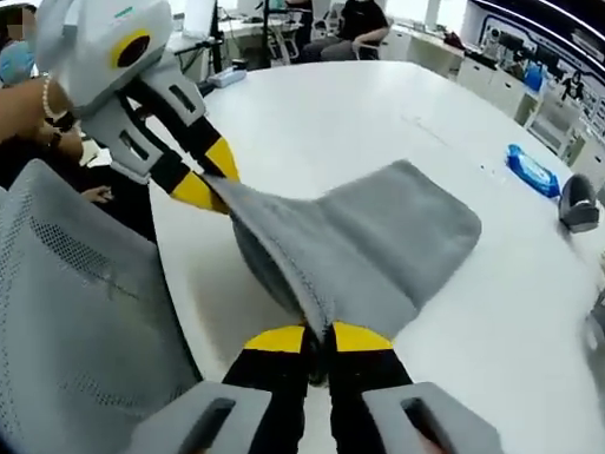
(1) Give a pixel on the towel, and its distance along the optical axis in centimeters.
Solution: column 375, row 239, 28 cm
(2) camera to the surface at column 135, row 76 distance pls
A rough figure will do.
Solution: 12 cm
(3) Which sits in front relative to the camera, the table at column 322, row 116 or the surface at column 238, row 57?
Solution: The table at column 322, row 116
